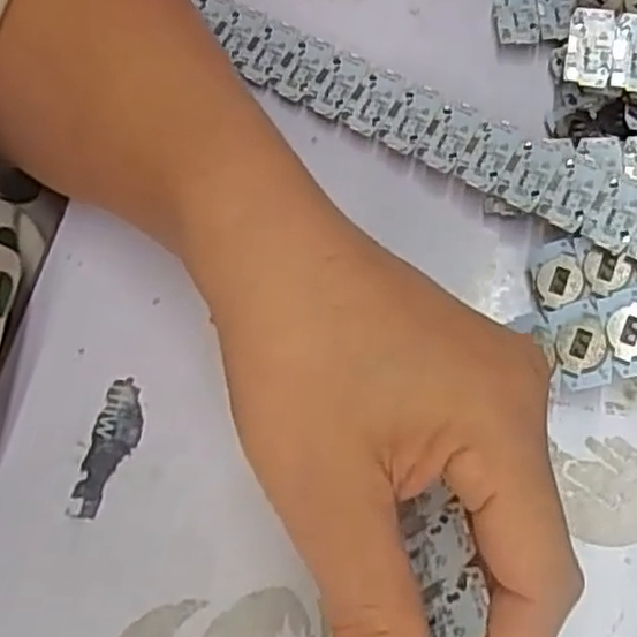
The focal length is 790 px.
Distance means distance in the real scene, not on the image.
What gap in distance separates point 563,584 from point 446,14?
24.2 cm

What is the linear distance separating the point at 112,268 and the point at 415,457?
179mm

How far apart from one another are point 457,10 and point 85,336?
20.2 cm

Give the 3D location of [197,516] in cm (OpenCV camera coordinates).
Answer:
(-3.8, 6.4, 30.4)

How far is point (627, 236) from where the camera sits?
0.270 meters

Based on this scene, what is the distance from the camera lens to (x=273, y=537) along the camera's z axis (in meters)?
0.298

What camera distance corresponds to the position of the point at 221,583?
298 millimetres

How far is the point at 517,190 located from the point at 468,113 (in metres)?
0.039

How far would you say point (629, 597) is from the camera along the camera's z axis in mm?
275

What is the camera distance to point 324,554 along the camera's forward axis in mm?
201

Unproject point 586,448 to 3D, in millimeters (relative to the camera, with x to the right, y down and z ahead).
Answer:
(97, 46, 287)

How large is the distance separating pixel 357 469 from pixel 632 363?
119 millimetres

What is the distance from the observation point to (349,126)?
12.50 inches

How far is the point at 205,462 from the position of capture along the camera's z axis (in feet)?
1.008

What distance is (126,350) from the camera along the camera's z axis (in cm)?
32.3

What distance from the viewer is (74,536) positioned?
0.311m

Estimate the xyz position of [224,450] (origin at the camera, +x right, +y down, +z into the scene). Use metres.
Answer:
(-0.030, 0.043, 0.307)

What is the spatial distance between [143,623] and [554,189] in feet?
0.654
